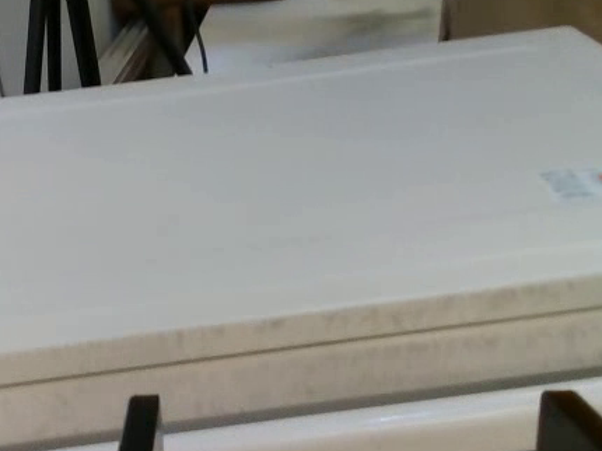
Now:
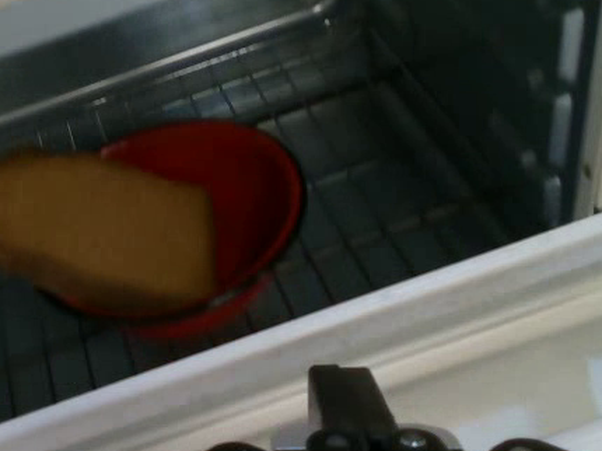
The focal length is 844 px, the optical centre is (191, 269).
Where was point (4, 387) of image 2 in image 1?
out of view
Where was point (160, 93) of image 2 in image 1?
hidden
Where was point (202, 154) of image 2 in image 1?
out of view
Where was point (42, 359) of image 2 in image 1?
out of view
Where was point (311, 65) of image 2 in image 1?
hidden
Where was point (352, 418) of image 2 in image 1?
on the gripper
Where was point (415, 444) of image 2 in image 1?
on the gripper
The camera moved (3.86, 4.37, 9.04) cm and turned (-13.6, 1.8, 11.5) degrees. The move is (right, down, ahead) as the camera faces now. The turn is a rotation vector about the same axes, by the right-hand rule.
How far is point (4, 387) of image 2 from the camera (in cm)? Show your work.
In image 1: out of view, so can't triangulate
Depth by eye ≈ 48.5 cm
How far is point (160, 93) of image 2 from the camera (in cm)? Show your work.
In image 1: hidden, so can't triangulate
Depth by eye ≈ 63.8 cm
